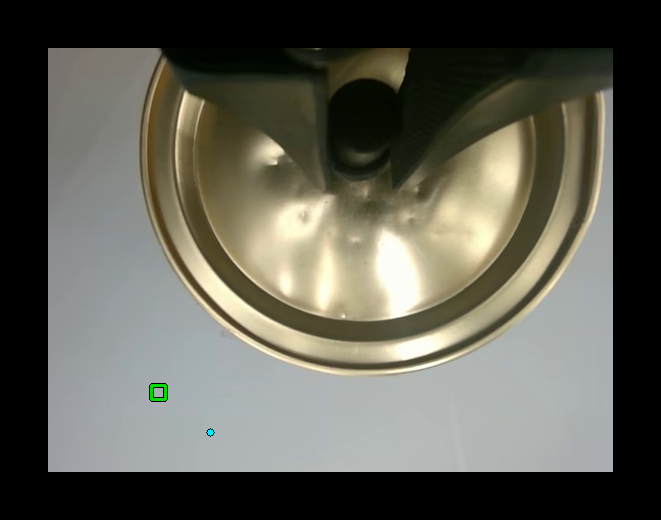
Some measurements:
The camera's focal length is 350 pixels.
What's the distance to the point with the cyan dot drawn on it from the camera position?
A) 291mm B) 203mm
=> A)
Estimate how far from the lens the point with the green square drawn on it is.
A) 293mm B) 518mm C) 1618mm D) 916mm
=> A)
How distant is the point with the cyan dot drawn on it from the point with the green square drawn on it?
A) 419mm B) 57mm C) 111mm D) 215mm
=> B)
